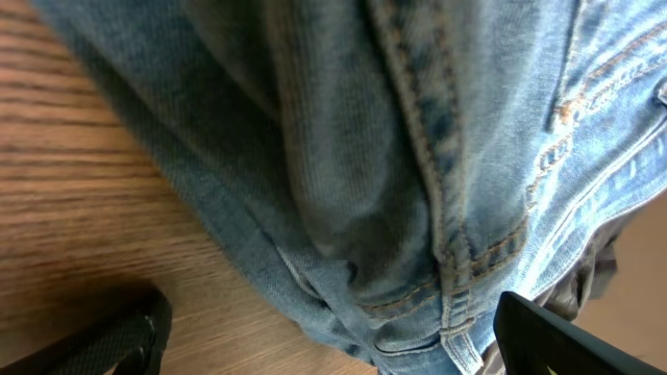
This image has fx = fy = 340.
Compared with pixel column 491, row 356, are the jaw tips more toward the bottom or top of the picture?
top
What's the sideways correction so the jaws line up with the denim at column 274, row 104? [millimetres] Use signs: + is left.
11
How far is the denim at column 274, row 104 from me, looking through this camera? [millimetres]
70
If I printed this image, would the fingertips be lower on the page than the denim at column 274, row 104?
yes
